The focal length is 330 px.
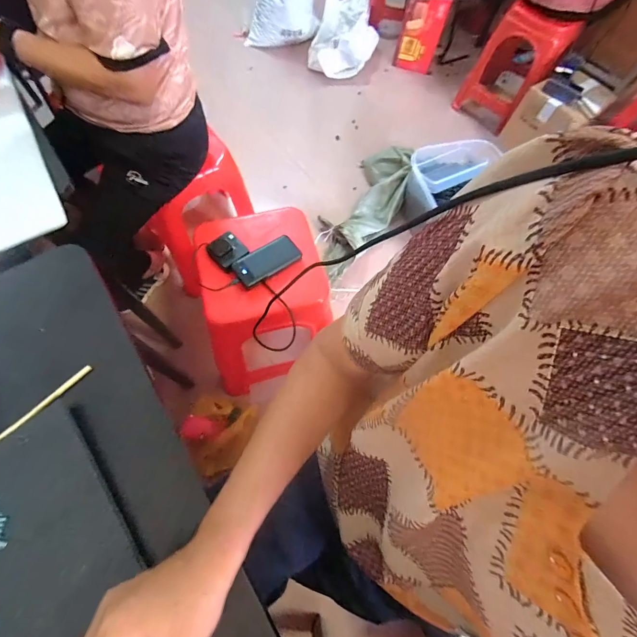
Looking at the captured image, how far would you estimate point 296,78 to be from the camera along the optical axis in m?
1.674

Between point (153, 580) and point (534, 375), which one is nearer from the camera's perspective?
point (534, 375)

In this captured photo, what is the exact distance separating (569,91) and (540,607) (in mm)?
1821

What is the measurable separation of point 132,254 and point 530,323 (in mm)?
1265

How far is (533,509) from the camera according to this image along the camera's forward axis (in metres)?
0.210

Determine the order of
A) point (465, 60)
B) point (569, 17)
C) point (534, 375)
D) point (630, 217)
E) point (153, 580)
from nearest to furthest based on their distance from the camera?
point (630, 217), point (534, 375), point (153, 580), point (569, 17), point (465, 60)

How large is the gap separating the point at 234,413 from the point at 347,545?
0.724 m

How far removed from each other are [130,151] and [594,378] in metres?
0.974

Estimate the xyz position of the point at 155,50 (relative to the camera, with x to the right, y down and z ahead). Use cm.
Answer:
(-28.6, -46.8, 54.1)

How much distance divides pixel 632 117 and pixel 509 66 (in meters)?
0.973

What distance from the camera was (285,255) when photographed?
29.54 inches

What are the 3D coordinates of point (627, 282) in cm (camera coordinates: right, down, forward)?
(14.0, -1.7, 15.8)

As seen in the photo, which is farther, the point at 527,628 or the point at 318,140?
the point at 318,140

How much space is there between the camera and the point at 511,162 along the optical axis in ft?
0.641

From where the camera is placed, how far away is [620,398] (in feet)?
0.536

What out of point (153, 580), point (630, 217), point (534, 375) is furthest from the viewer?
point (153, 580)

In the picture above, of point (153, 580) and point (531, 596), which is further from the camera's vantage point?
point (153, 580)

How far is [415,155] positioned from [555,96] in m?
0.624

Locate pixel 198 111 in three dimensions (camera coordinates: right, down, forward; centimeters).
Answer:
(-29.2, -50.1, 76.0)

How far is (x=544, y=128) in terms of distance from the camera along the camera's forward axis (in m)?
1.471

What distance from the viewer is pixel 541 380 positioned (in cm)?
18.9

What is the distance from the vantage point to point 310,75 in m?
1.747

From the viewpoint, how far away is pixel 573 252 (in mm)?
170
